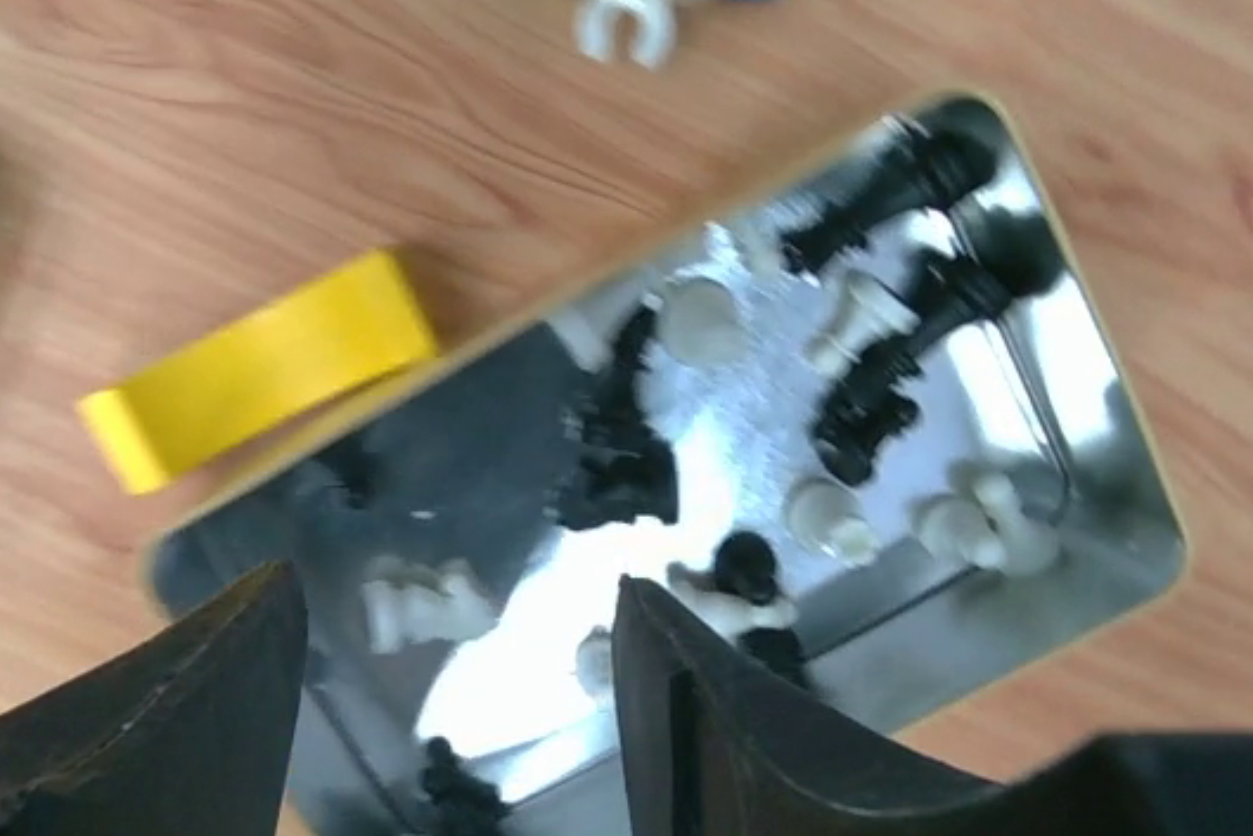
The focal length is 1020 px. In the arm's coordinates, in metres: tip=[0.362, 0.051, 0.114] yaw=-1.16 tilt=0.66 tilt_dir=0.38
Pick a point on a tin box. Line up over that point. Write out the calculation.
Tin box: at (1076, 543)
Spot straight below the gripper: (463, 454)
Offset right in the image ≈ 0.138 m
Offset up in the image ≈ -0.017 m
Image right, in the arm's axes = (cos(yaw), sin(yaw)) = (cos(-1.16), sin(-1.16)) = (0.399, -0.917)
Image up, in the arm's axes = (-sin(yaw), cos(yaw)) = (0.917, 0.399)
Move = offset right × image right + offset up × image up = 0.138 × (0.399, -0.917) + (-0.017) × (0.917, 0.399) = (0.039, -0.133) m
New position = tip + move = (0.362, 0.051) + (0.039, -0.133) = (0.401, -0.082) m
Length of the move = √(0.039² + (-0.133)²) = 0.139 m
Lined up to begin with (within 0.02 m)? 0.139 ≥ 0.02, so no
